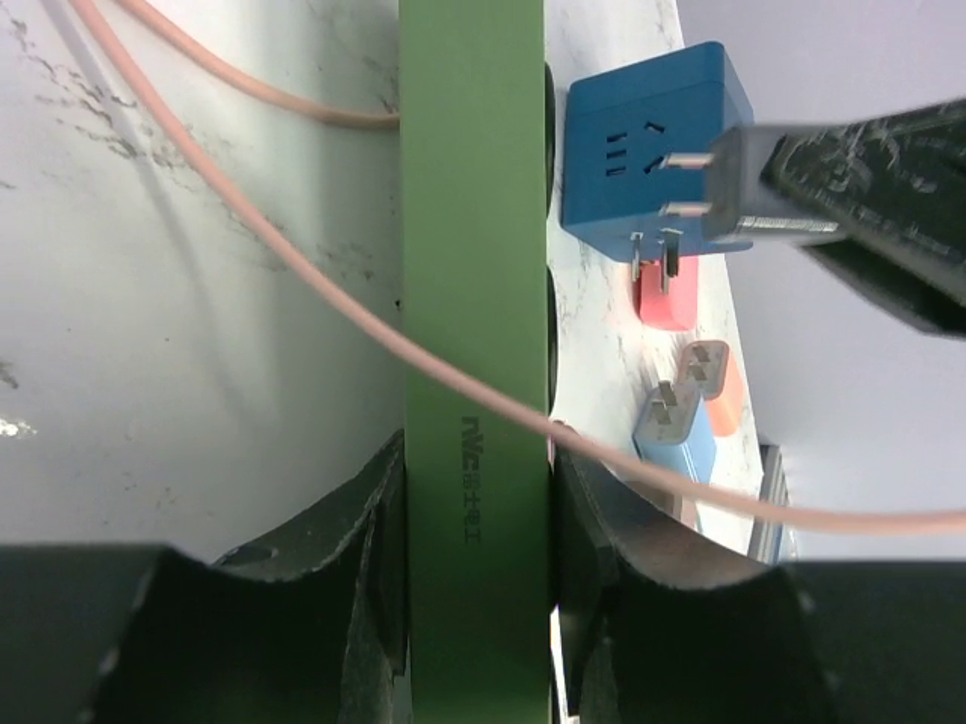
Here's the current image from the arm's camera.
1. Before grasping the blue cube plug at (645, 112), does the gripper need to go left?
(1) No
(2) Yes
1
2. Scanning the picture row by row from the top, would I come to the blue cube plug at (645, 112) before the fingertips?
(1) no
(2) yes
2
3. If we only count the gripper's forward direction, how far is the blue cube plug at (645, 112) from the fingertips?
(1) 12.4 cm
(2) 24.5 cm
1
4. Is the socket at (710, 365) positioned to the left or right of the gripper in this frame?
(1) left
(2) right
2
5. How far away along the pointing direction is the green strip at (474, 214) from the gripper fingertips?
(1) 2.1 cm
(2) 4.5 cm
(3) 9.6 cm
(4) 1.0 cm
4
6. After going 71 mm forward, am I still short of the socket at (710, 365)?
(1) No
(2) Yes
2
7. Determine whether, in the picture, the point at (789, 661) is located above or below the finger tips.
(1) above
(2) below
2
